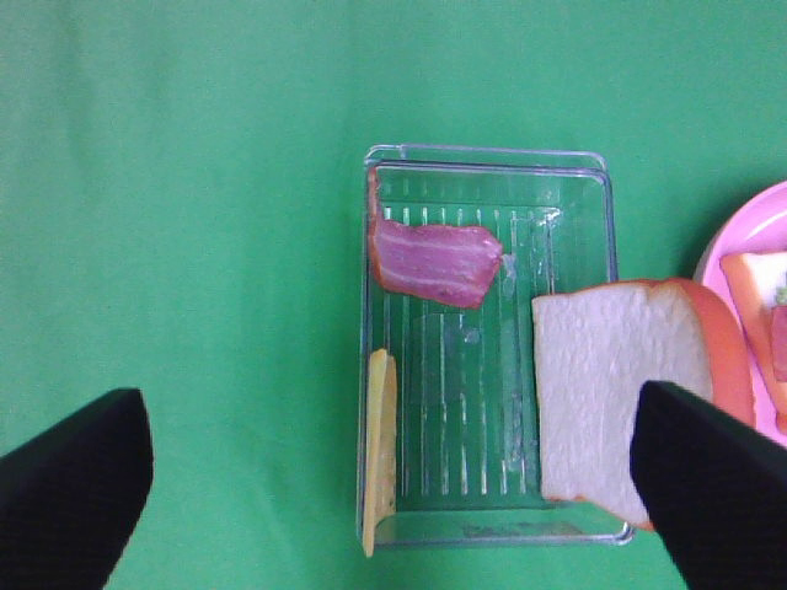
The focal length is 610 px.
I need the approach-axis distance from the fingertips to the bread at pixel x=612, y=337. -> 14.8 cm
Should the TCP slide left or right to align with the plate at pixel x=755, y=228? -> right
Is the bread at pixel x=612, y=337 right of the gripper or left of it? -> right
